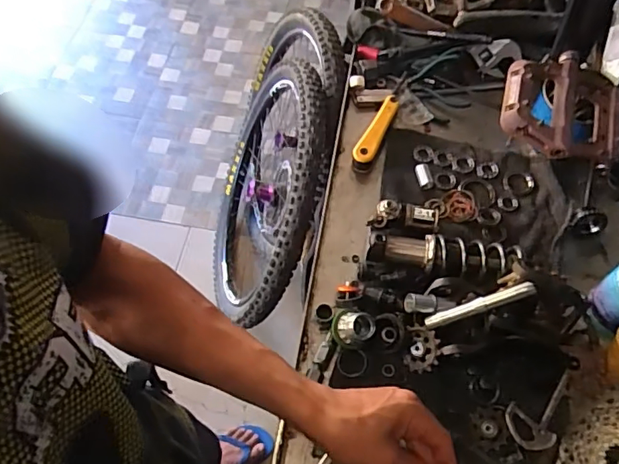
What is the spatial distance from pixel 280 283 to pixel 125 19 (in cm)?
162.0

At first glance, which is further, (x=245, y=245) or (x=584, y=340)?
(x=245, y=245)

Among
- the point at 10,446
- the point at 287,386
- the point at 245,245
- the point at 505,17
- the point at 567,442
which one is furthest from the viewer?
the point at 245,245

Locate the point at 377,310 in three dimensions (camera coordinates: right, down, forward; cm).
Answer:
(8.3, 9.4, 62.1)

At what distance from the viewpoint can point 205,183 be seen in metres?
1.735

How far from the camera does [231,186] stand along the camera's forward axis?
1627 mm

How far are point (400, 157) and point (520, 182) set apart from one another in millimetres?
174

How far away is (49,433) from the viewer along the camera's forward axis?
0.271m

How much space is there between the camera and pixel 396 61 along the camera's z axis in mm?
815

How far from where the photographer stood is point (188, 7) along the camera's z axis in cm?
210.6

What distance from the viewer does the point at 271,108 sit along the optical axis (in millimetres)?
1487

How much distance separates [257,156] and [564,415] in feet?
3.844

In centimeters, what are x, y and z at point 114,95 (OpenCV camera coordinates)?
(-72.3, -50.6, 192.5)

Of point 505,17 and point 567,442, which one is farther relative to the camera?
point 505,17

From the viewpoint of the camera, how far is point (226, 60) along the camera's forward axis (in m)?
1.992

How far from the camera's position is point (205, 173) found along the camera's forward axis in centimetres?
177.0

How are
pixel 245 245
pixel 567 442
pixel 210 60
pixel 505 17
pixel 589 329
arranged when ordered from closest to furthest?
pixel 567 442, pixel 589 329, pixel 505 17, pixel 245 245, pixel 210 60

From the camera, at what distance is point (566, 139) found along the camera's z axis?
1.478ft

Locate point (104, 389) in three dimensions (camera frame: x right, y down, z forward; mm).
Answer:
(-123, 95, 314)

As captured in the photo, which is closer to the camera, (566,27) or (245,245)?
(566,27)

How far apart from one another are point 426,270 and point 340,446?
28.3 cm

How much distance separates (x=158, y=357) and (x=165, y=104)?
1.632 meters

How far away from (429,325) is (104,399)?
1.266 ft
